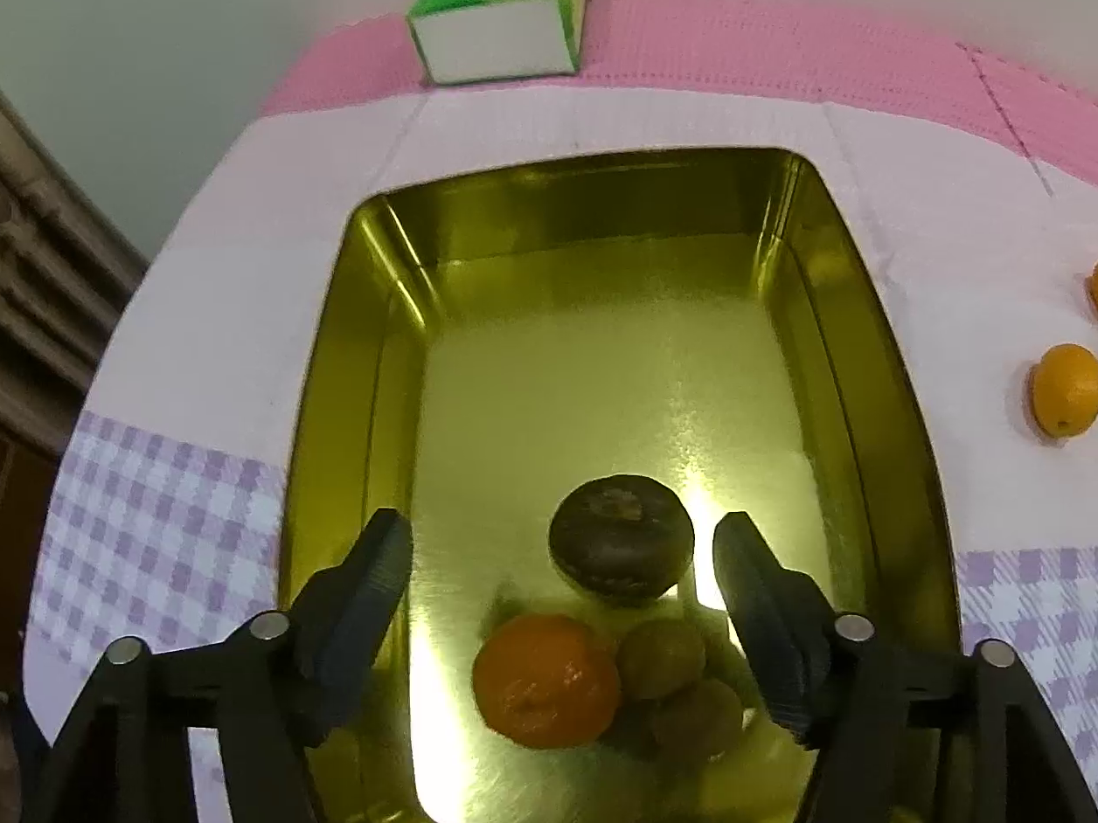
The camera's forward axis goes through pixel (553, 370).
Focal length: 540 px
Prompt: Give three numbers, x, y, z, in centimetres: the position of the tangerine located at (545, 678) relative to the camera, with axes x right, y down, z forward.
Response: [-0.3, 7.5, 12.0]

